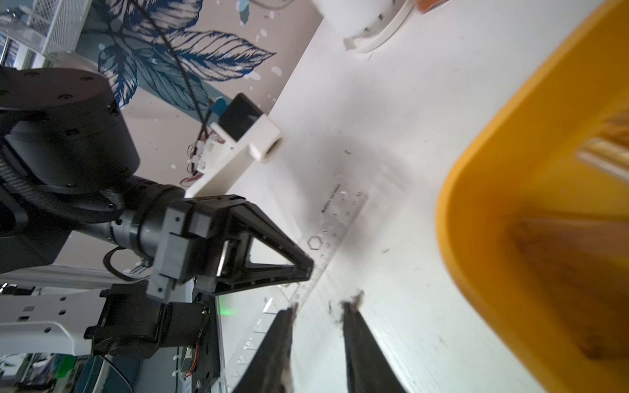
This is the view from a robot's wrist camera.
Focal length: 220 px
- By how much, and which way, is the ruler at pixel x=335, y=225 off to the side of the gripper?
- For the ruler at pixel x=335, y=225: 2.2cm right.
- How far away along the pointing direction is the ruler at pixel x=335, y=225 from the gripper fingertips?
- 14.9cm in the pointing direction.
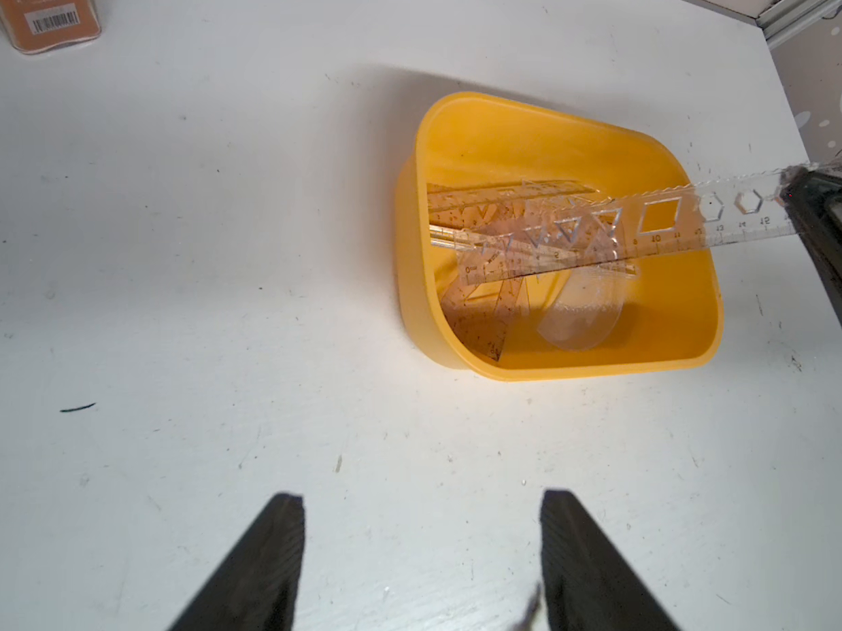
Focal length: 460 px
- By how much, and which way, is the yellow storage box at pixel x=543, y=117 off to the side of the gripper?
- For the yellow storage box: 8.0cm right.
- How far away along the pointing direction is the yellow storage box from the gripper fingertips?
- 25.5cm in the pointing direction.
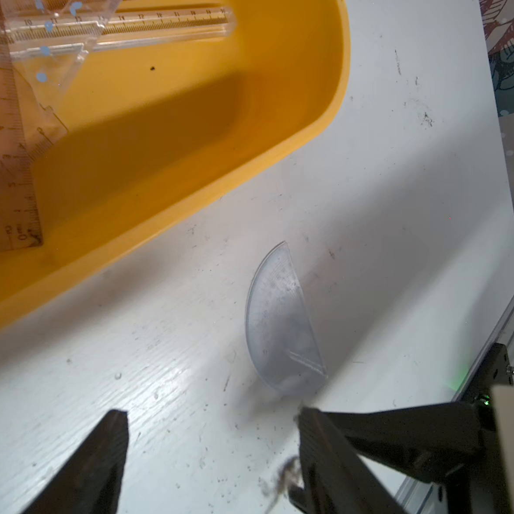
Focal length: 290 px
- By how much, and which way, is the straight ruler at pixel x=126, y=28 off to the side of the gripper?
- For the straight ruler at pixel x=126, y=28: 4.4cm left.
- How far away along the pointing direction is the straight ruler at pixel x=126, y=28 from the gripper fingertips?
- 11.4cm in the pointing direction.
